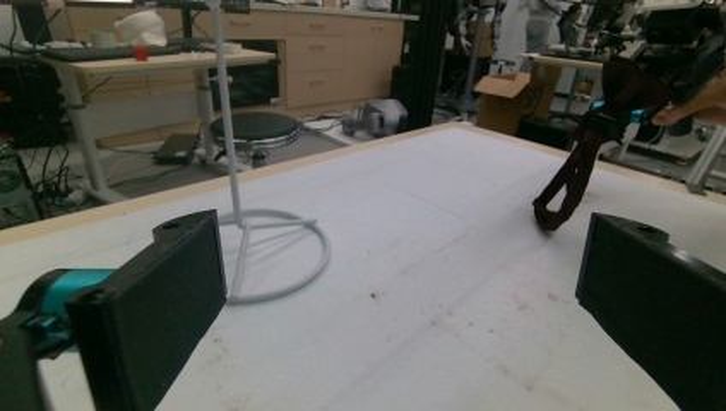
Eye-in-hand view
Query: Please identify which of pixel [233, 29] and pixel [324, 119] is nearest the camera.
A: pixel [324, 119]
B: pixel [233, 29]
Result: B
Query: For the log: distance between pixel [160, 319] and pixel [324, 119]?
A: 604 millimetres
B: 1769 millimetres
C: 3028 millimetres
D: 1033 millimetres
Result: C
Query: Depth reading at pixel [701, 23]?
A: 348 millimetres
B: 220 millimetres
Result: A
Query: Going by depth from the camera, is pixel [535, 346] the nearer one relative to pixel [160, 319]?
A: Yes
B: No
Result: B
